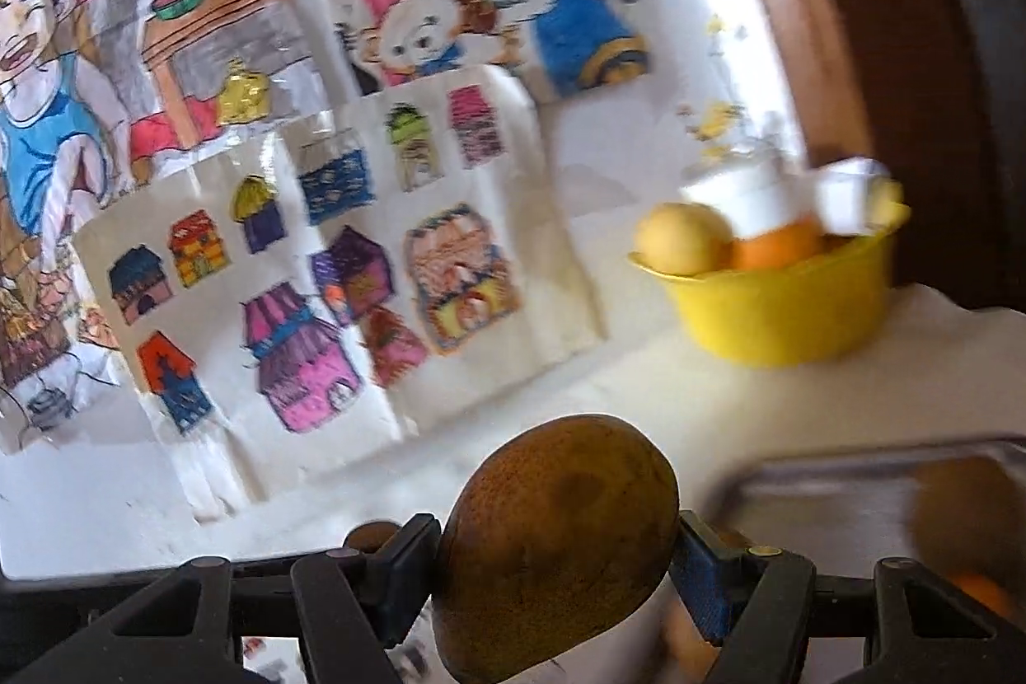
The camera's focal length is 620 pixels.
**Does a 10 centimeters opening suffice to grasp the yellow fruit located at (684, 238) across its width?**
Yes

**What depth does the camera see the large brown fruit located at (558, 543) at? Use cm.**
The large brown fruit located at (558, 543) sits about 11.0 centimeters away.

